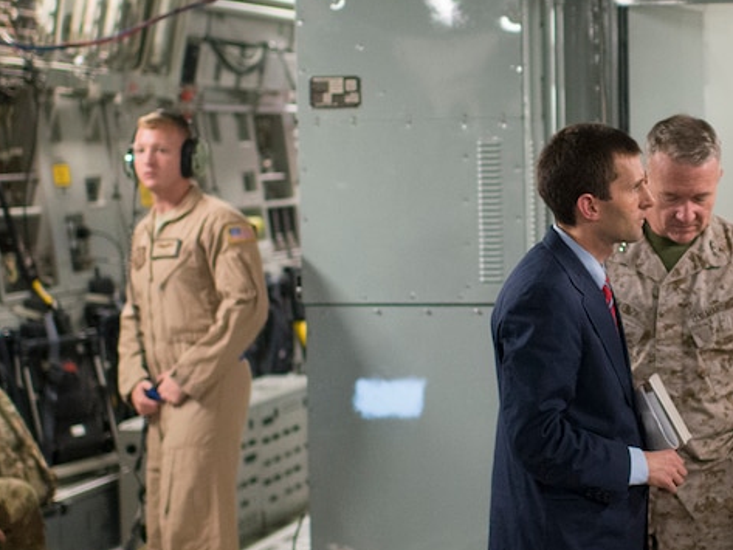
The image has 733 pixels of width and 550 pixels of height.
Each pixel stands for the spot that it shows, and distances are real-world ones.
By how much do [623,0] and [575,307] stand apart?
2153 mm

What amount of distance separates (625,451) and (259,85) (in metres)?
6.81

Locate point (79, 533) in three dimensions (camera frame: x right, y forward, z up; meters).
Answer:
(-1.29, 7.42, -1.17)

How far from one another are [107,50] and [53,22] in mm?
454

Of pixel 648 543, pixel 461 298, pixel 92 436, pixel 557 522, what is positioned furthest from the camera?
pixel 92 436

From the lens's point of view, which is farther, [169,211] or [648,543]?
[169,211]

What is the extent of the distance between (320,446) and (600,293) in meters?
2.19

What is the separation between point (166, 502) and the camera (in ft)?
18.0

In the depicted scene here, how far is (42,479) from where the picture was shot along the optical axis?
21.0ft

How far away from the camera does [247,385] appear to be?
556cm

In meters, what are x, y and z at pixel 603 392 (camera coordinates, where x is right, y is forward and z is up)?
(0.51, 3.43, -0.25)

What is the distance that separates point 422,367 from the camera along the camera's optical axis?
212 inches

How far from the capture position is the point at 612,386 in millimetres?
3432

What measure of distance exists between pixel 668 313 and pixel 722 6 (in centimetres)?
192

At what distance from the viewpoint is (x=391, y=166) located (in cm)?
538

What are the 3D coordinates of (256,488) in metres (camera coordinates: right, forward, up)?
(-0.54, 7.96, -1.05)

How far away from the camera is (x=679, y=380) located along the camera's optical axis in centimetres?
419

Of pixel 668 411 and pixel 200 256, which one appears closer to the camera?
pixel 668 411

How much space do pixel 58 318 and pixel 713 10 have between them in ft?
11.6

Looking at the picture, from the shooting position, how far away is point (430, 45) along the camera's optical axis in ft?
17.5

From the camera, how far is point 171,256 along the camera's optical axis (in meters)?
5.51

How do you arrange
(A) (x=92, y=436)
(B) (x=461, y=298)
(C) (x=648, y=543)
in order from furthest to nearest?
(A) (x=92, y=436) > (B) (x=461, y=298) > (C) (x=648, y=543)

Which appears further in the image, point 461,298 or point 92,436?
point 92,436
